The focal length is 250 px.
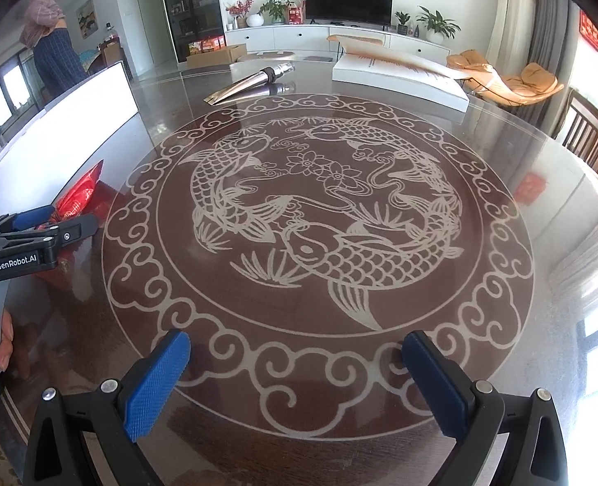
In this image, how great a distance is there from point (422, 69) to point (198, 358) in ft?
1.617

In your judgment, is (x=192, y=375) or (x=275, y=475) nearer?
(x=275, y=475)

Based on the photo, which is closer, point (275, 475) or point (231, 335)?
point (275, 475)

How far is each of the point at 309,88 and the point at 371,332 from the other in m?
0.313

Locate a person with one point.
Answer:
(50,38)

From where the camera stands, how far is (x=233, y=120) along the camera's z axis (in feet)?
0.812

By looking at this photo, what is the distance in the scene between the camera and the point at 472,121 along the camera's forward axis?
263 millimetres

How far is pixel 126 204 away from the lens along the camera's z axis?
0.179 m

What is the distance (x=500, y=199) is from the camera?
0.171m

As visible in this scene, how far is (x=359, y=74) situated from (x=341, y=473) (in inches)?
16.49

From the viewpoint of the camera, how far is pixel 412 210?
6.35 inches

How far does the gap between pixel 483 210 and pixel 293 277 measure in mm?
160

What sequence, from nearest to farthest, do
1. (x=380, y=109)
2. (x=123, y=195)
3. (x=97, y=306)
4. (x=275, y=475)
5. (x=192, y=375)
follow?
(x=275, y=475) → (x=192, y=375) → (x=97, y=306) → (x=123, y=195) → (x=380, y=109)

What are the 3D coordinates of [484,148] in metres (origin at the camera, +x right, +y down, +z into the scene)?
(0.213, -0.112, 0.220)

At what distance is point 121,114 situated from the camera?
287mm

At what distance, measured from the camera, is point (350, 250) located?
144 mm

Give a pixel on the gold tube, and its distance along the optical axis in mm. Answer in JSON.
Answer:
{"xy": [249, 81], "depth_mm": 296}

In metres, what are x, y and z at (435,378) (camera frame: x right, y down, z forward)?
(0.051, 0.049, 0.074)

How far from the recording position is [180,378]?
103mm
